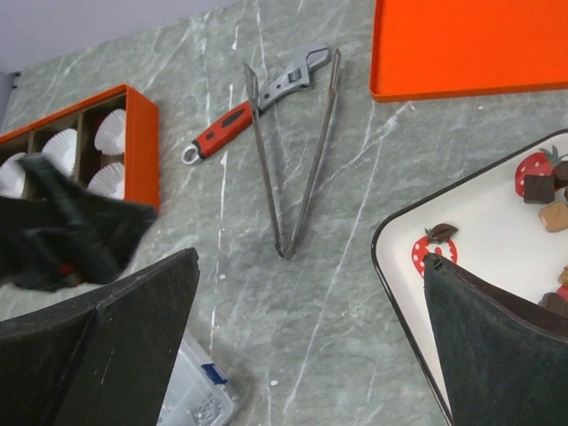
[request] Between the spot at 453,46 and the spot at 379,351, what's closest to the camera?
[reply] The spot at 379,351
[request] please estimate depth for the spot at 414,187
[reply] Approx. 42.5 cm
[request] What is the depth value of the spot at 75,68?
[reply] Approx. 75.7 cm
